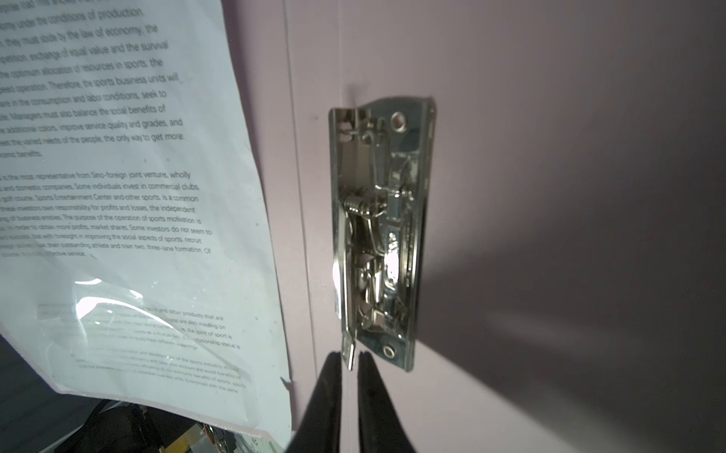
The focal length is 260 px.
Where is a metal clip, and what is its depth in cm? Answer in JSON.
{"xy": [381, 134], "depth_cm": 7.5}
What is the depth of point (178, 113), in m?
0.12
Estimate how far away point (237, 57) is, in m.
0.10
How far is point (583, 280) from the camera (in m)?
0.06
